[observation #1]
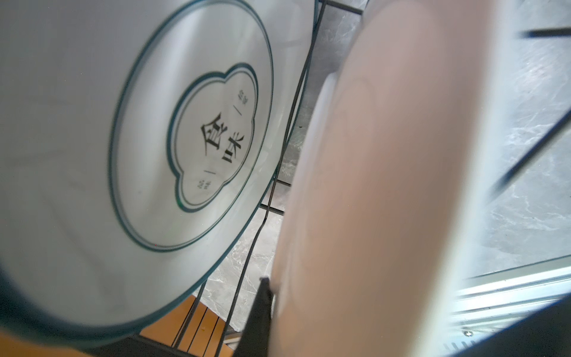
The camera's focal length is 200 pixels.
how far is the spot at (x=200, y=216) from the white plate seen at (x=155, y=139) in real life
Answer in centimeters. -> 5.9
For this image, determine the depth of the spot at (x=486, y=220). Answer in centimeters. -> 19.7
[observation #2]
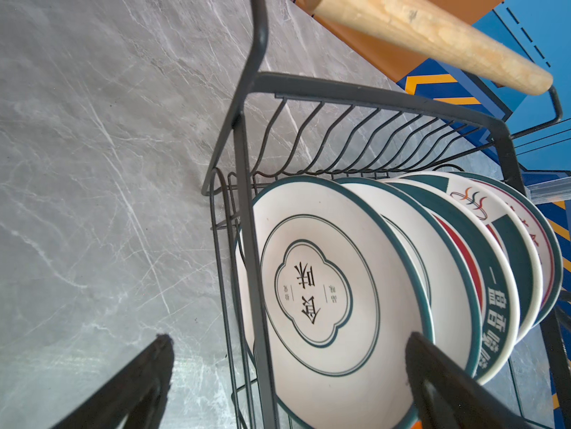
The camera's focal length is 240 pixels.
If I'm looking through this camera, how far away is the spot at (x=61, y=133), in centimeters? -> 20.4
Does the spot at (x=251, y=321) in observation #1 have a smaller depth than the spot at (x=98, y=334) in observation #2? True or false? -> true
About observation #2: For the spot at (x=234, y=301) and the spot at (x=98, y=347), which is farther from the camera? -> spot at (x=234, y=301)
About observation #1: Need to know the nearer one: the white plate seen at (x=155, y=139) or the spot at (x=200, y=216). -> white plate seen at (x=155, y=139)
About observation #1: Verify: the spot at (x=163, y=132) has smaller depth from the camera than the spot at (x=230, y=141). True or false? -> true
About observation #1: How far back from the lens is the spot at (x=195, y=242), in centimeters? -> 12.6
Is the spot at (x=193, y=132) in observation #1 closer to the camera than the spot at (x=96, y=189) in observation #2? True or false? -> true
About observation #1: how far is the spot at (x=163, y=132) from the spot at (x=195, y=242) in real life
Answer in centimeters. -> 7.2
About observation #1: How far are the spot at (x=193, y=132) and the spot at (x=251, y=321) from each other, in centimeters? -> 7.7
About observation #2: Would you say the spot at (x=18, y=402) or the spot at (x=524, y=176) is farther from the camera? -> spot at (x=524, y=176)
